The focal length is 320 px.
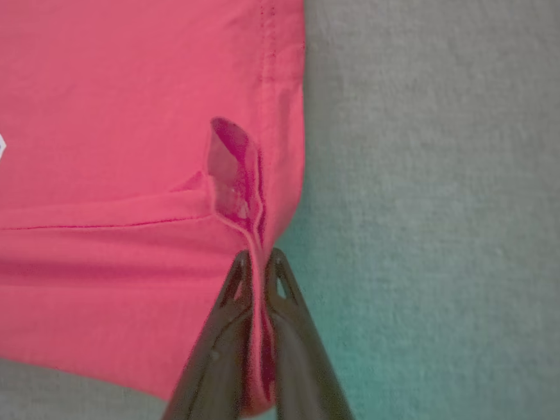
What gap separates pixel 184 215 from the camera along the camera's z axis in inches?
4.73

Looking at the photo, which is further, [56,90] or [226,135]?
[56,90]

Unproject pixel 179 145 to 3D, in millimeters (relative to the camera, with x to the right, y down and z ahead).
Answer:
(-44, -28, 139)

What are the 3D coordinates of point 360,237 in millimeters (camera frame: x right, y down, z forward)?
(33, 11, 132)

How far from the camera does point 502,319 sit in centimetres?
12.3

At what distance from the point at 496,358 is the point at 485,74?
0.122 meters

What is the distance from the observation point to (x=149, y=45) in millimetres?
156

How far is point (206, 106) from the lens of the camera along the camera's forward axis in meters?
0.142

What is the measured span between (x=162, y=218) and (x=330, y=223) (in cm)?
6.8

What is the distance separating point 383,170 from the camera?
0.139 m

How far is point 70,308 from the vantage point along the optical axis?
11.9cm

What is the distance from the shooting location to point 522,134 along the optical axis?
143 millimetres

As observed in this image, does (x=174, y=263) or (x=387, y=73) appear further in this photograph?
(x=387, y=73)

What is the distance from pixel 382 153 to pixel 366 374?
3.57 inches

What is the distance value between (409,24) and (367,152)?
0.235 feet

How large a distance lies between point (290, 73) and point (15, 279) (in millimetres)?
149

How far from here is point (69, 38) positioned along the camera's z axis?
16.0 centimetres

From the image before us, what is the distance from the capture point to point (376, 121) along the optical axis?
5.72 inches

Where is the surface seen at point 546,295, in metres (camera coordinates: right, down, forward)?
(0.103, 0.033, 0.124)

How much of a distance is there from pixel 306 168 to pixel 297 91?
0.106ft

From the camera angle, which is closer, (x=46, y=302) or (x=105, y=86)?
(x=46, y=302)
